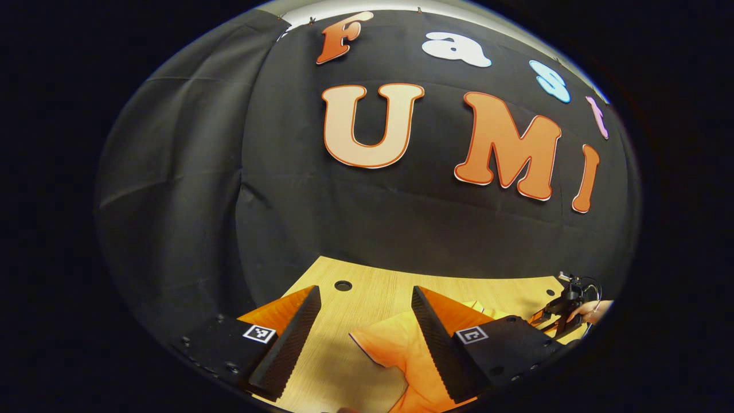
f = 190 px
The difference in camera distance, the point at [274, 125] minus the point at [486, 110], is 15 centimeters.
In camera coordinates, the table at [378, 287] has a depth of 52 centimeters.
The distance between the lens and the point at [341, 97] is 47 centimeters.
The z-distance from the camera to the point at [300, 230] is 64 centimeters.
